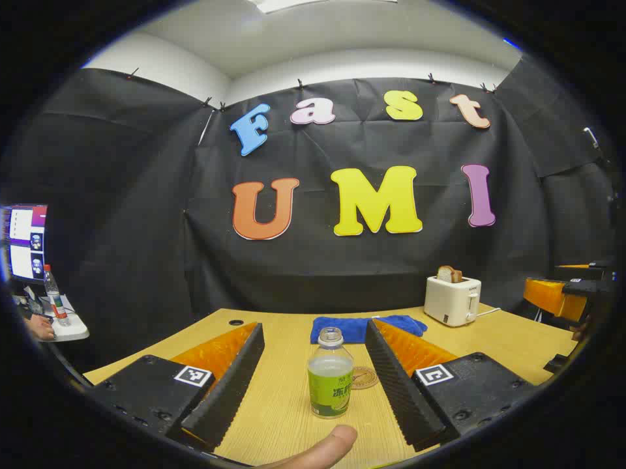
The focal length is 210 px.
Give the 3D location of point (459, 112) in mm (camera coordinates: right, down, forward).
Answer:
(700, -671, 626)

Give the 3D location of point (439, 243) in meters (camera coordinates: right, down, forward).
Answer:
(0.465, 0.036, 0.660)

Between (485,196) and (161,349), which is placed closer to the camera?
(161,349)

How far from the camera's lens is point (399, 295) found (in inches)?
27.05

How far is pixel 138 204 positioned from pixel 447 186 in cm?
120.8

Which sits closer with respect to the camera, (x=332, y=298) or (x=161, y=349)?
(x=161, y=349)

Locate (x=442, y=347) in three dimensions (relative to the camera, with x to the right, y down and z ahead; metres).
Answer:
(0.324, 0.321, 0.366)

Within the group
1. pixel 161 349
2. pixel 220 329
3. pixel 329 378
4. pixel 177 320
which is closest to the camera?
pixel 329 378

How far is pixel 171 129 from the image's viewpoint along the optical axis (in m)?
0.68

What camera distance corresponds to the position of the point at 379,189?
2.294 feet

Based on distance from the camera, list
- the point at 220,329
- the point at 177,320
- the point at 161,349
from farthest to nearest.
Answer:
the point at 177,320 > the point at 220,329 > the point at 161,349

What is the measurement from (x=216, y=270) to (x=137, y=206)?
45.0 centimetres

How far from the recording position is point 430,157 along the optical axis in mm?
683

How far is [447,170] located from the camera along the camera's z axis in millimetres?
670

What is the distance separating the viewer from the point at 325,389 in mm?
164

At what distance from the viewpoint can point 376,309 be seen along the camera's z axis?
2.289 feet

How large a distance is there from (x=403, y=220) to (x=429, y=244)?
14.3 cm

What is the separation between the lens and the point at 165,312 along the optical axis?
2.038 feet

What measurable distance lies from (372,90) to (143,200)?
45.60 inches

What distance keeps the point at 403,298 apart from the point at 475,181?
60.8 cm

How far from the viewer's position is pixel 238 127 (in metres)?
0.85

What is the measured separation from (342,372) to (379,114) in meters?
0.98

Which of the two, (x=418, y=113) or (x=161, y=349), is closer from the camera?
(x=161, y=349)
